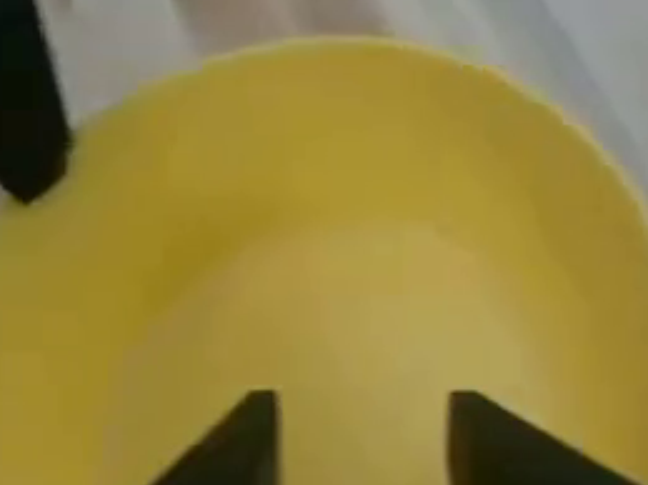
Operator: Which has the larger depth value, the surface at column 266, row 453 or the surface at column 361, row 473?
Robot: the surface at column 361, row 473
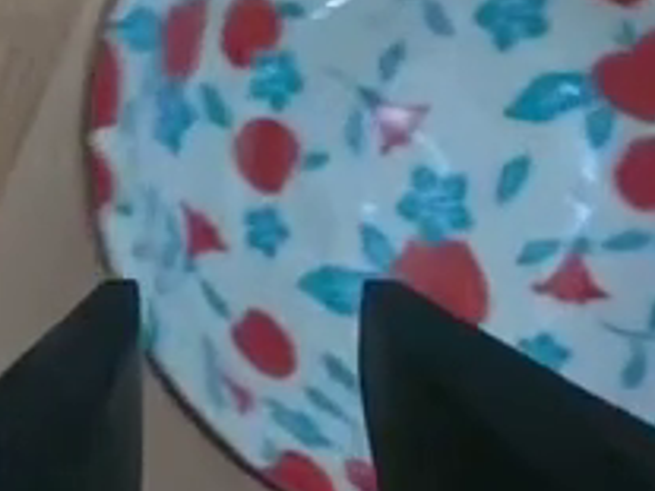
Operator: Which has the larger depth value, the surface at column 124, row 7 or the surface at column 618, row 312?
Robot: the surface at column 618, row 312
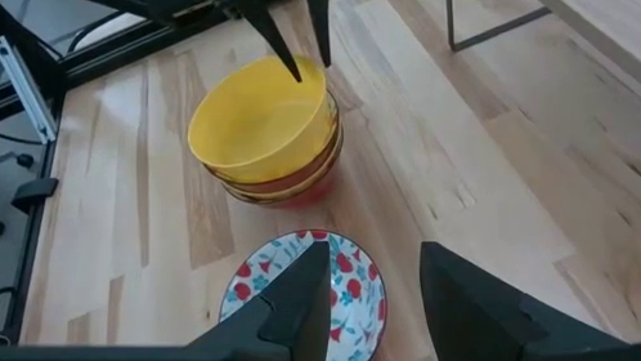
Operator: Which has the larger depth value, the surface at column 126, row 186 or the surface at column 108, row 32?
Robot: the surface at column 108, row 32
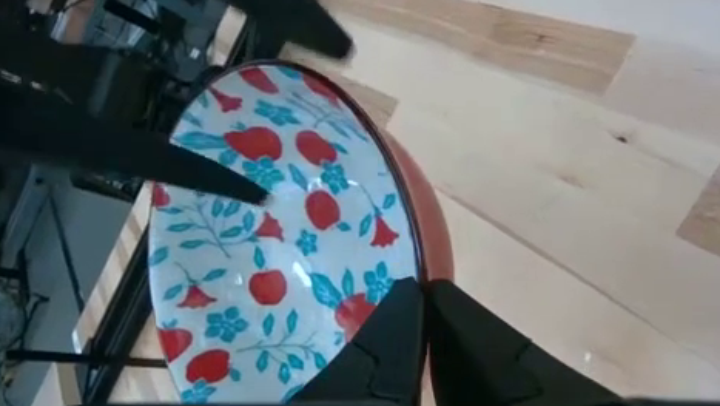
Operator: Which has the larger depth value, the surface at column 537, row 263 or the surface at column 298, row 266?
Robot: the surface at column 537, row 263
